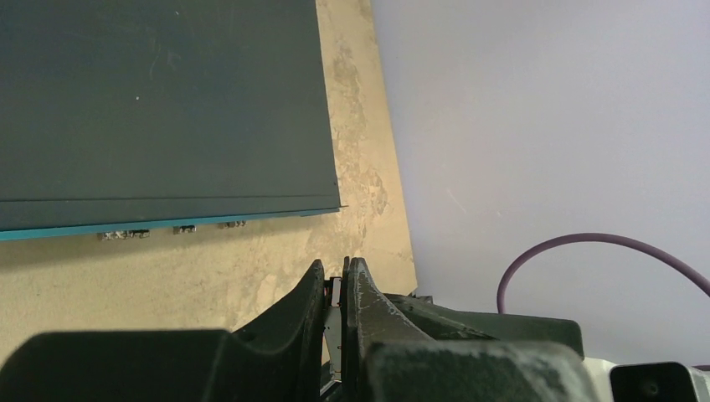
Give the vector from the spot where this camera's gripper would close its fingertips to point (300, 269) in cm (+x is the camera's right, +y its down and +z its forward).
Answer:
(-6.5, 5.5, 29.1)

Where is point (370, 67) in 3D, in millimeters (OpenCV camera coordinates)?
(19, -257, 676)

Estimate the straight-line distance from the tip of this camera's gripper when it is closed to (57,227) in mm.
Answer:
173

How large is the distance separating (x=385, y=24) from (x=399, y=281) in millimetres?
520

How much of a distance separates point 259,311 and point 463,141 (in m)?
0.486

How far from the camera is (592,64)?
22.21 inches

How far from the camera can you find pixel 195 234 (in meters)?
0.323

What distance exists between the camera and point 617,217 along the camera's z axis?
567mm

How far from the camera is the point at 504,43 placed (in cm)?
62.7

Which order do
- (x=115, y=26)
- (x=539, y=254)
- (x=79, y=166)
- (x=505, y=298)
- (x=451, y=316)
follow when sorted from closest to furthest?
(x=451, y=316), (x=79, y=166), (x=115, y=26), (x=539, y=254), (x=505, y=298)

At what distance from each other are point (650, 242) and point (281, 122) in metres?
0.574

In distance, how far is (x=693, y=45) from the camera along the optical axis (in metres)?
0.503

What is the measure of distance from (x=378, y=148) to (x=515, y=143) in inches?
9.53

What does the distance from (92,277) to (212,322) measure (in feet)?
0.361

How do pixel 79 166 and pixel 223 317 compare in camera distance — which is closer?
pixel 79 166

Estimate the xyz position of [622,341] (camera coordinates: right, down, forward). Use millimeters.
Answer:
(428, 224, 581)

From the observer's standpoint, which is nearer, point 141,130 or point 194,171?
point 141,130

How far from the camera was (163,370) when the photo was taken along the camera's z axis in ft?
0.102

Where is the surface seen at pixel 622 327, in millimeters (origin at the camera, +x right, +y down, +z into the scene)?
(427, 200, 579)

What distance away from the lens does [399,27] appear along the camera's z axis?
724 mm

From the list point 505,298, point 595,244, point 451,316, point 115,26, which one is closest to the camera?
point 451,316

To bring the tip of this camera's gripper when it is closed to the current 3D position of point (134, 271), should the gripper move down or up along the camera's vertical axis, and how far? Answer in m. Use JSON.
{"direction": "down", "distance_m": 0.028}

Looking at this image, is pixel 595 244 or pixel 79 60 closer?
pixel 79 60

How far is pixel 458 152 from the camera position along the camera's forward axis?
2.250 feet

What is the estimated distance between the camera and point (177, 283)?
0.302 meters

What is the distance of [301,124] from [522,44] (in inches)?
17.39

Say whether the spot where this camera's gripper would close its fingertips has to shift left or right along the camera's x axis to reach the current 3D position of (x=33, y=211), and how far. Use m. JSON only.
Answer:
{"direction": "left", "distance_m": 0.171}
